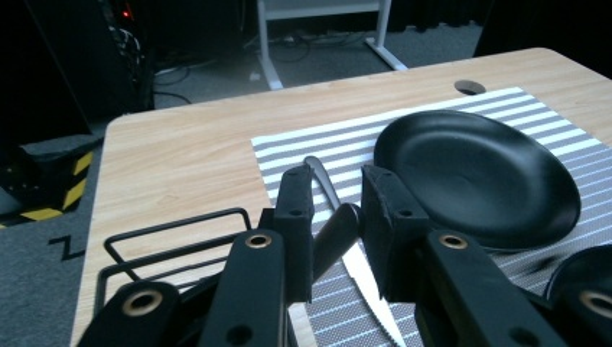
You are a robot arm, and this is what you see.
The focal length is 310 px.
Range to pixel <537, 112>? Give it in cm. Tell me briefly.
The distance between the lens and pixel <537, 112> is 46.5 cm.

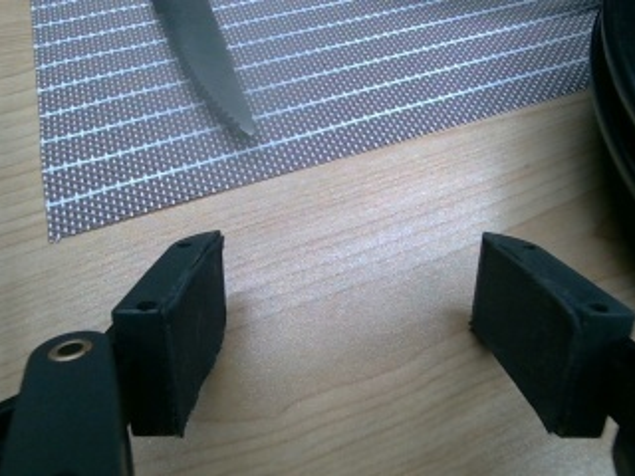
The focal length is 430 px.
Range to pixel <16, 367>? Give it in cm. Tell me briefly.
The distance between the lens and pixel <16, 367> is 9.9 cm.

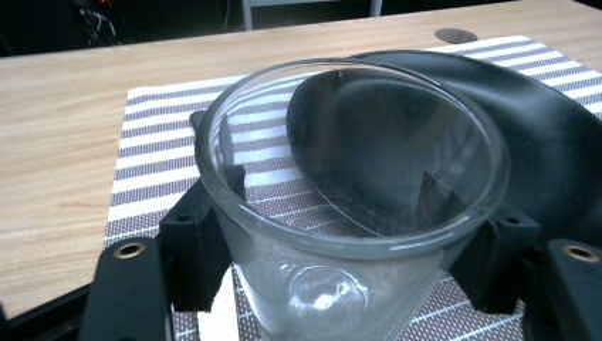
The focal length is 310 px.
Range to pixel <202, 289>? Give it in cm. Tell me briefly.
The distance between the lens and pixel <202, 289> is 7.2 cm.

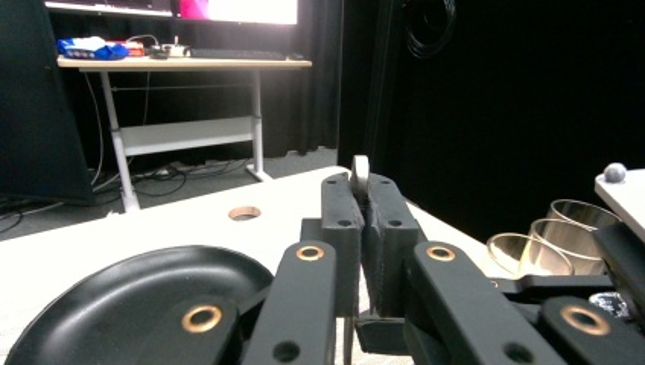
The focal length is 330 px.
Range to pixel <165, 216>? Give it in cm. Tell me briefly.
The distance between the lens and pixel <165, 216> is 48.1 cm.

